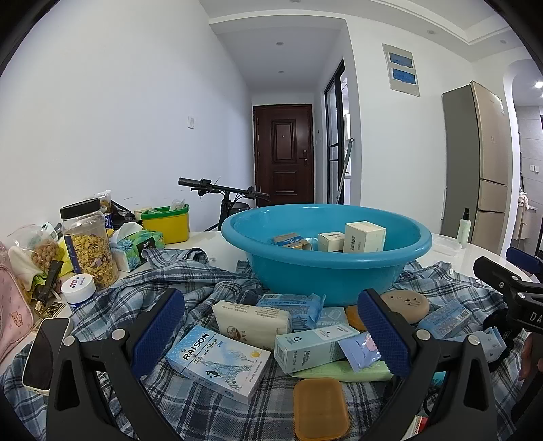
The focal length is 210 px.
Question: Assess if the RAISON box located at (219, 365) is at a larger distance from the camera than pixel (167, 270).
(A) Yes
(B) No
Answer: B

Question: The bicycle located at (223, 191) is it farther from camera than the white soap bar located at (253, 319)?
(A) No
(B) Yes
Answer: B

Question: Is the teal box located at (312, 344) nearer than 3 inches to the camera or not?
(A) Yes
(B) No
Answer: B

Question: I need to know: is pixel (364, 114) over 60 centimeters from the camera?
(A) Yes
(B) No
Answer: A

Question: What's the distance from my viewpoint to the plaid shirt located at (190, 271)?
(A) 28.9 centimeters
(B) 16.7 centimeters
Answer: A

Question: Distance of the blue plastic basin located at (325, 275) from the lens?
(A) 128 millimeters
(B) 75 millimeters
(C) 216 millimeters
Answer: C

